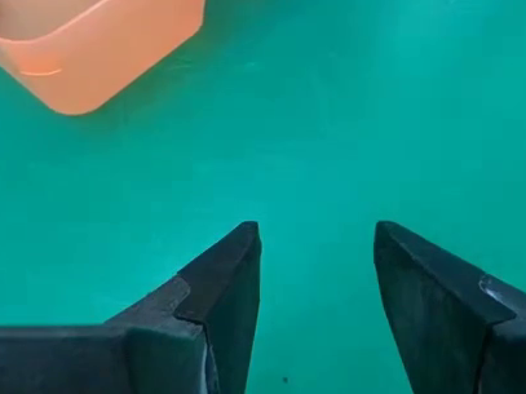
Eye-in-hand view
to point at the orange bin at x=82, y=23 how must the gripper move in left right and up down
(in metres) A rough figure will do. Format: JSON Use signs: + is right and up.
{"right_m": -0.10, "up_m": 0.05}
What's the camera's distance to the orange bin at x=82, y=23 in metres? A rough figure will do. Format: JSON
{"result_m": 0.18}
